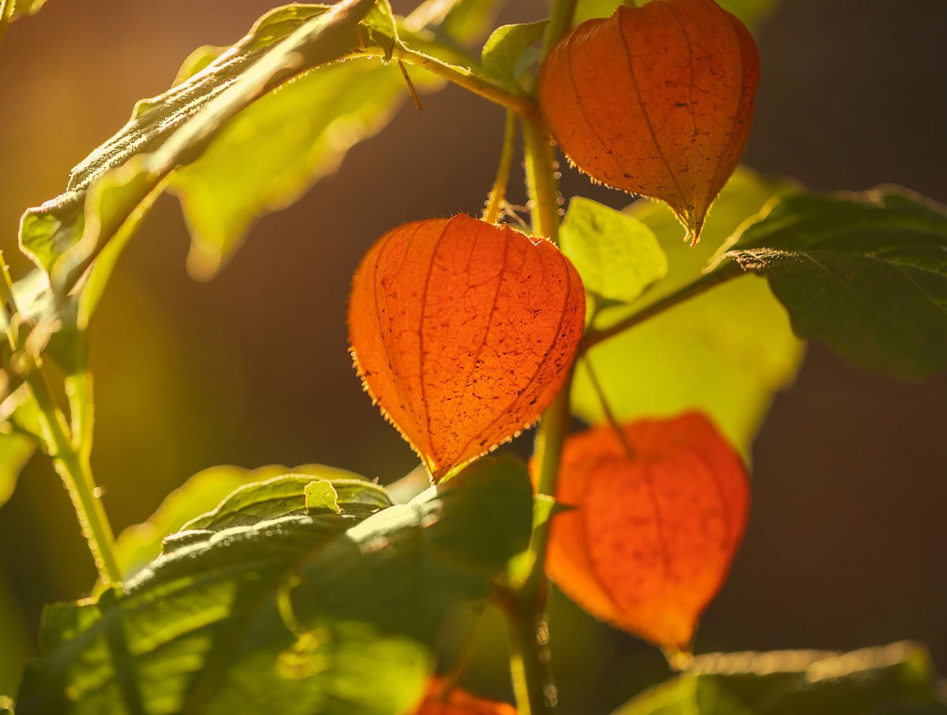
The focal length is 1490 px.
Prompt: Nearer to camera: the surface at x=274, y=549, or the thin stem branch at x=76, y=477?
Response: the surface at x=274, y=549

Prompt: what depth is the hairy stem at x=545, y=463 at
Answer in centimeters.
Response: 28.7 centimeters

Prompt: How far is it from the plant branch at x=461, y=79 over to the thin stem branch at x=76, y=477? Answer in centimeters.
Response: 10.9 centimeters

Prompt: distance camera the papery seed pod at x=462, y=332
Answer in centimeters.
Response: 25.0 centimeters

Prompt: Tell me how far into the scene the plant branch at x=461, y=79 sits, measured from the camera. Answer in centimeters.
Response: 26.8 centimeters

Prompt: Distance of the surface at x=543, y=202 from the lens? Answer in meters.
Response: 0.282 meters

